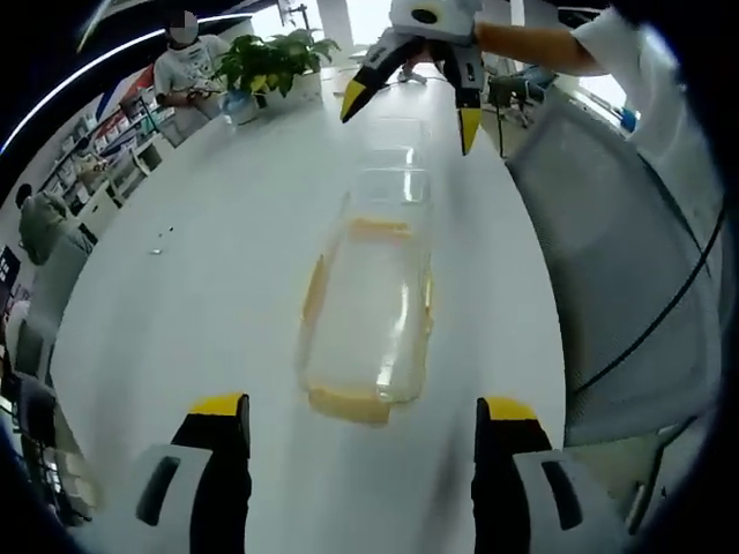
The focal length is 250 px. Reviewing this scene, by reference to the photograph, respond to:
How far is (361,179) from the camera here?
32.8cm

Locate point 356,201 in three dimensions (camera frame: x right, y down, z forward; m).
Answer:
(-0.012, -0.109, 0.302)

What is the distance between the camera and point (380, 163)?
0.349m

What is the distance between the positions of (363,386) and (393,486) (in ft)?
0.292

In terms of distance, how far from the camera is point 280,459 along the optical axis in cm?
15.6

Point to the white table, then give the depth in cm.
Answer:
(196,290), 25.8 cm

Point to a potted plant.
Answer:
(271, 58)

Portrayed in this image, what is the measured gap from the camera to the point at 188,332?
0.227 meters

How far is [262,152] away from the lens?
17.30 inches

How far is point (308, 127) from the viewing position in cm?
48.5

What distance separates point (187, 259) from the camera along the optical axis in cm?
29.2

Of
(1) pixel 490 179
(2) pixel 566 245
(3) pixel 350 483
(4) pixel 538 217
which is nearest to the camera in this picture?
(3) pixel 350 483

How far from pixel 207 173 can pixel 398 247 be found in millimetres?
506

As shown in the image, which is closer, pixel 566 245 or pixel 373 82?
pixel 373 82

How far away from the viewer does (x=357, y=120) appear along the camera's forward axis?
47.1cm

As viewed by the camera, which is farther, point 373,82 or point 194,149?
point 194,149

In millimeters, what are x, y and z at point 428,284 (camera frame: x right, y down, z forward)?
(60, -2, 228)

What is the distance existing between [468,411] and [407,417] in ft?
0.164

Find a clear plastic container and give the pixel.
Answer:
(367,319)

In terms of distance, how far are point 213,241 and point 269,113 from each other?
636 mm
